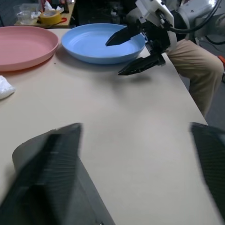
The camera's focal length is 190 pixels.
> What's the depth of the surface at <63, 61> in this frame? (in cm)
39.6
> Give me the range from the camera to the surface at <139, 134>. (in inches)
10.1
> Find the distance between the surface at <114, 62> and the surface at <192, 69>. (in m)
0.759
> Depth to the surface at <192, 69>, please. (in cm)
99.0
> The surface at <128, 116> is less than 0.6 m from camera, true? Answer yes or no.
Yes.
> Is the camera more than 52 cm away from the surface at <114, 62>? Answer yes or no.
No.
